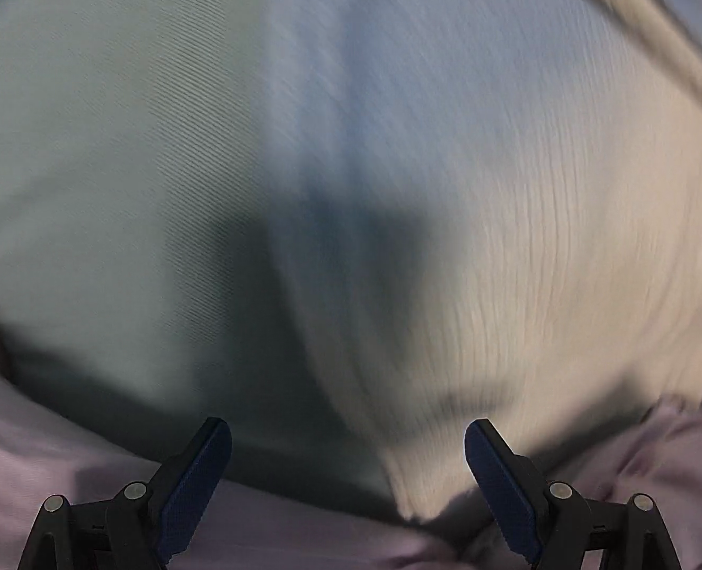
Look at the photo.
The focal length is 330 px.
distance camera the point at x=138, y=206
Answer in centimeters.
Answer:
10.4 cm.
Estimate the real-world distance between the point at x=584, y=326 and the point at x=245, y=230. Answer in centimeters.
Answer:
18.1 cm.
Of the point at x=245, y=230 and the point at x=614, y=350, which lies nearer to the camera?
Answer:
The point at x=245, y=230.
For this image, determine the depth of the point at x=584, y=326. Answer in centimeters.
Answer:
15.2 cm.
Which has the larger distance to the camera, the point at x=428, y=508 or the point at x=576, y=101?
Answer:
The point at x=428, y=508.
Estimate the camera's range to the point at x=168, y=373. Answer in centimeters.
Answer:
12.4 cm.
